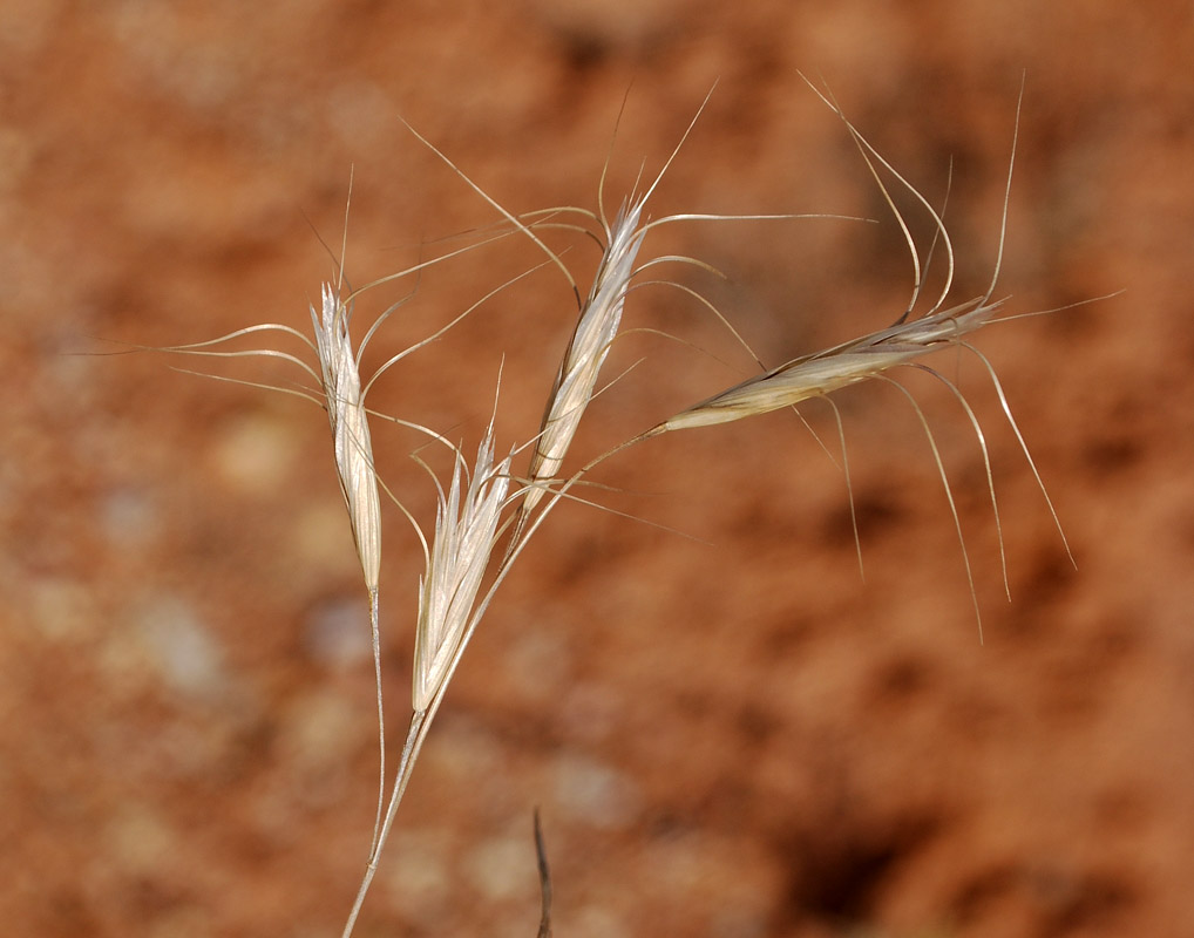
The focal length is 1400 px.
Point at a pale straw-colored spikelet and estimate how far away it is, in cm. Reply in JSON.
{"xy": [836, 366], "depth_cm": 7.7}
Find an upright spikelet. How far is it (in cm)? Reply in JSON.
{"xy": [584, 352], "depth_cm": 8.0}
